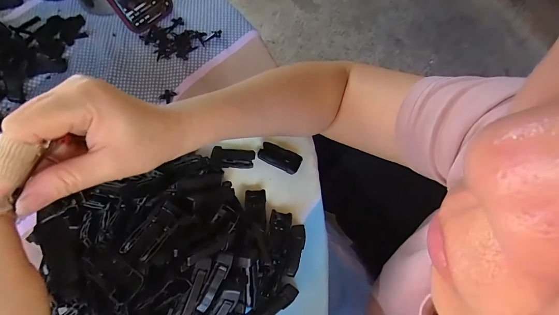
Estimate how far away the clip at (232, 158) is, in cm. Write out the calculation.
Opposite edges: (210, 158), (253, 163)
True span ~ 4.7 cm
Span in pixels = sqrt((253 - 210)**2 + (163 - 158)**2) = 43 px
Focal length ~ 300 px
Distance from the camera = focal length * true span / span in pixels = 300 * 4.7 / 43 = 32.8 cm
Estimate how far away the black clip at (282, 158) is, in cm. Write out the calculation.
Opposite edges: (259, 149), (299, 168)
True span ~ 4.7 cm
Span in pixels = sqrt((299 - 259)**2 + (168 - 149)**2) = 44 px
Distance from the camera = focal length * true span / span in pixels = 300 * 4.7 / 44 = 32.0 cm
